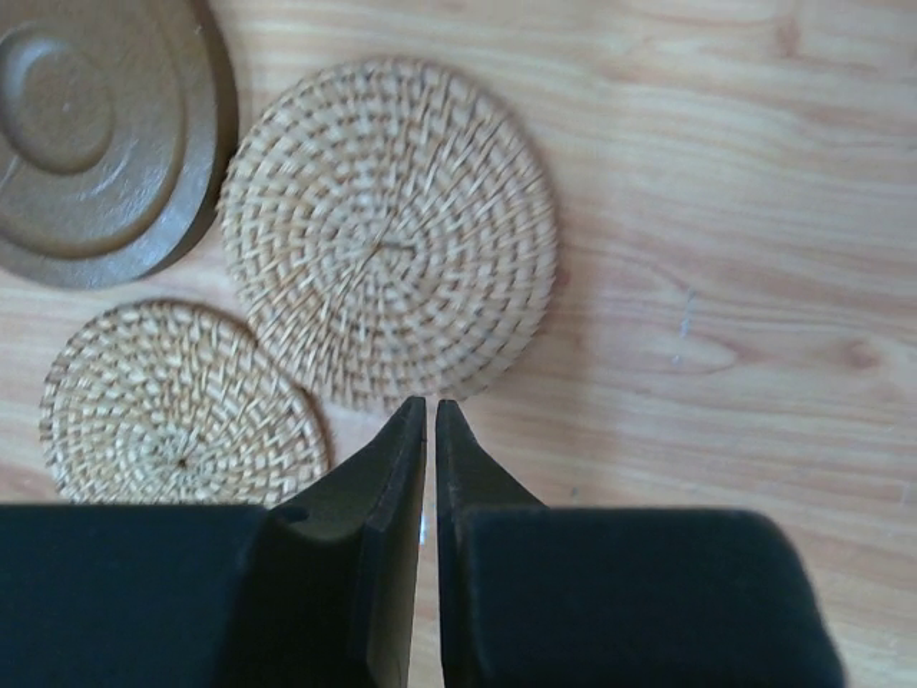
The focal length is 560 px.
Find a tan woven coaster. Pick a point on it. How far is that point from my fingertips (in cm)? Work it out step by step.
Where the fingertips would meet: pixel (430, 414), depth ≈ 14.9 cm
Tan woven coaster: pixel (390, 232), depth ≈ 15.7 cm
Forward = object depth − fingertip depth = 15.7 − 14.9 = 0.8 cm
Right of the fingertips ≈ -1.2 cm
Down from the fingertips ≈ -5.0 cm
Total distance = √(forward² + right² + down²) = √(0.8² + (-1.2)² + (-5.0)²) = 5.2 cm
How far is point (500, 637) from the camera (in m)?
0.03
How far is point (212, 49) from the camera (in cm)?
14.8
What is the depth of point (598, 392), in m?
0.16
